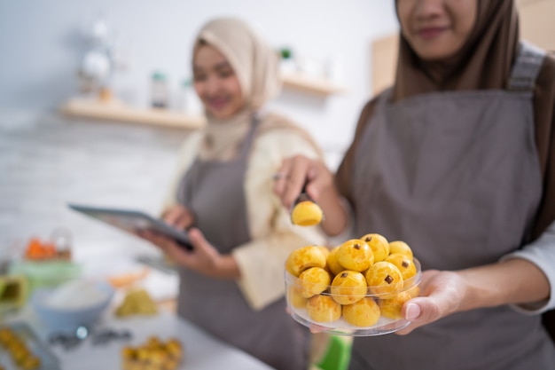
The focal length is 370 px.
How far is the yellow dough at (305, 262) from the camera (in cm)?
32.8
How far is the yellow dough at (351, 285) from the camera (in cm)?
28.3
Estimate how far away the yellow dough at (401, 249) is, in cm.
33.9
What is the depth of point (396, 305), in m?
0.289
